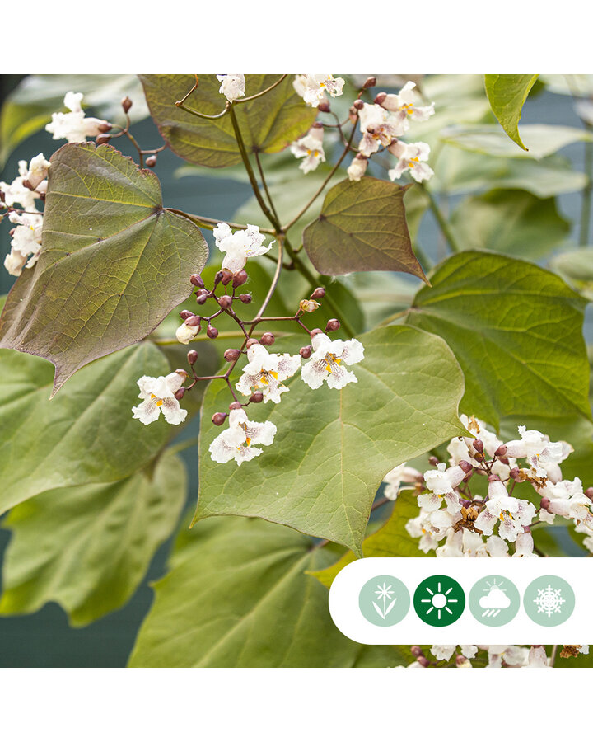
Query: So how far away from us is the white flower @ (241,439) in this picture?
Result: 43.1 cm
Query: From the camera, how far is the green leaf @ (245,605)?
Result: 58.3 cm
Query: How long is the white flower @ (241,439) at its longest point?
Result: 3.2 cm
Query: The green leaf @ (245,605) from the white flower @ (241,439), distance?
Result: 18.9 cm
